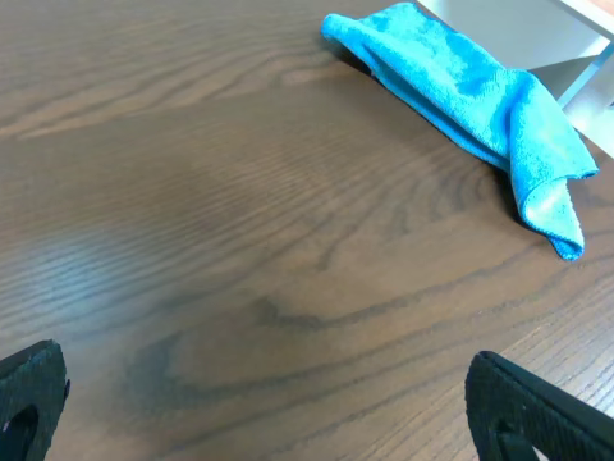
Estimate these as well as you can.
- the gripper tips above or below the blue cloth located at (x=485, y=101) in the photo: Below.
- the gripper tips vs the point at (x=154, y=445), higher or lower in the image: Higher.
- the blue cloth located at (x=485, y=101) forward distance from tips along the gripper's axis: 31 cm.
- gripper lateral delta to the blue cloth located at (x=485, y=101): 20 cm right.
